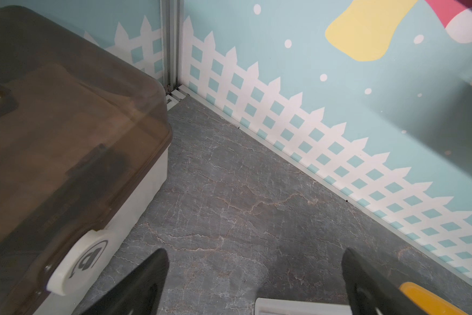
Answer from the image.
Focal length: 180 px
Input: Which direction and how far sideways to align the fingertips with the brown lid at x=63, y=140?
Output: Left by 0.142 m.
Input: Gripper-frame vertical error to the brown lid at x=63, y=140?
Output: Up by 0.037 m.
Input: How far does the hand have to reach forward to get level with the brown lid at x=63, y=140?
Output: 0.063 m.
